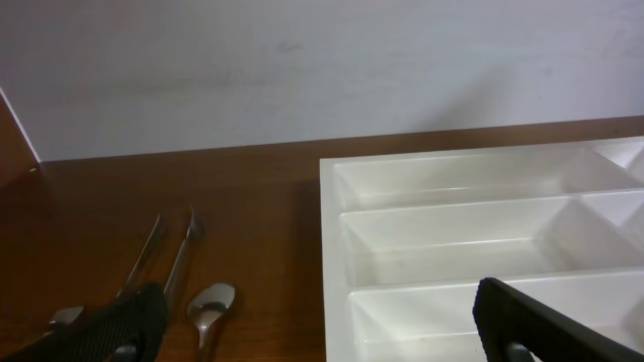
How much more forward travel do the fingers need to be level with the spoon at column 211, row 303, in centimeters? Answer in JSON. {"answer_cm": 15.3}
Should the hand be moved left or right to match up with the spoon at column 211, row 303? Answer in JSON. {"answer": "left"}
